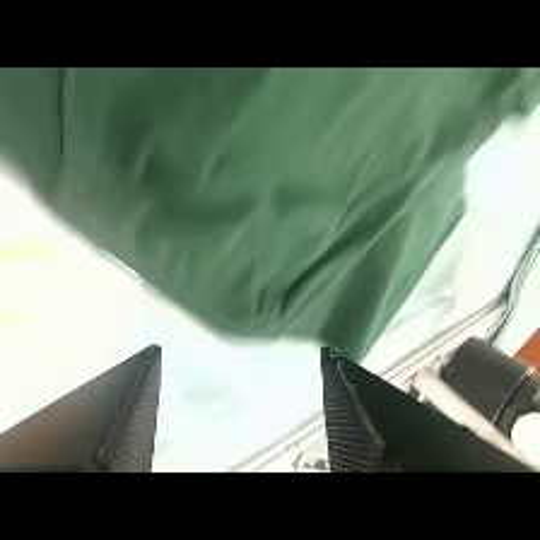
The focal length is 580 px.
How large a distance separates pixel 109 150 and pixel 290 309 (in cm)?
17.4

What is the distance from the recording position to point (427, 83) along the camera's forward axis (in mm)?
342

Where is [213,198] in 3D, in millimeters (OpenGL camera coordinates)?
(-16, 34, -247)

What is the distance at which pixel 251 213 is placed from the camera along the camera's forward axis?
0.272 m

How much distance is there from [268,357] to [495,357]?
1.268ft

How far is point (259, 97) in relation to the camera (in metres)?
0.239

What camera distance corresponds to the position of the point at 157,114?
0.670 feet

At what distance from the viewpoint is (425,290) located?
1.693 ft

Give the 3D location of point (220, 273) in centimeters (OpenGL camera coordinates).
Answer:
(-1.5, 0.3, -27.5)

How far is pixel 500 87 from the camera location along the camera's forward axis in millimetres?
425

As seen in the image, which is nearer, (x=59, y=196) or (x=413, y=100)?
(x=59, y=196)

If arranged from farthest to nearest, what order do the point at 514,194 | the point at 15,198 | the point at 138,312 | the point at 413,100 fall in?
the point at 514,194 > the point at 413,100 > the point at 138,312 > the point at 15,198

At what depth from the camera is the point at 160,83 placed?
199mm

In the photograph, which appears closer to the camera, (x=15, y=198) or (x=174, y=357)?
(x=15, y=198)

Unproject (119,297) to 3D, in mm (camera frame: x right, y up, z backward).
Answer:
(-53, -7, -233)

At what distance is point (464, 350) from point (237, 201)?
48.1cm

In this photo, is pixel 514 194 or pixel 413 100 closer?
pixel 413 100

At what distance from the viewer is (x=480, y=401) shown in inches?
24.01

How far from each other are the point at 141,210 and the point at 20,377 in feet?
0.250

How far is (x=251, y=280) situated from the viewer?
299mm

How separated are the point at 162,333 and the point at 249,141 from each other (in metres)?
0.094

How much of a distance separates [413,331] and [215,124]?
1.235 ft

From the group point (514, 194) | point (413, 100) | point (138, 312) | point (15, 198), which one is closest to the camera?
point (15, 198)
